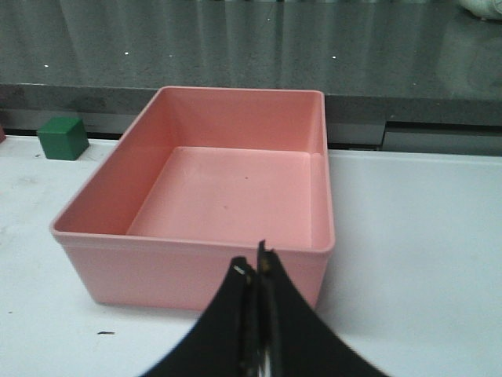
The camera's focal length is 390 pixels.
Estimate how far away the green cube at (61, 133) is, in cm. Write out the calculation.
Actual size ~ 7.0 cm
Endpoints: (56, 117), (69, 159)
Size in the image = sqrt((69 - 56)**2 + (159 - 117)**2) = 44 px
Distance from the camera = focal length * actual size / size in the image = 390 * 7.0 / 44 = 62.0 cm
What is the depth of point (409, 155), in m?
0.594
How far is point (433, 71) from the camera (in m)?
0.616
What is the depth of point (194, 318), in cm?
37.5
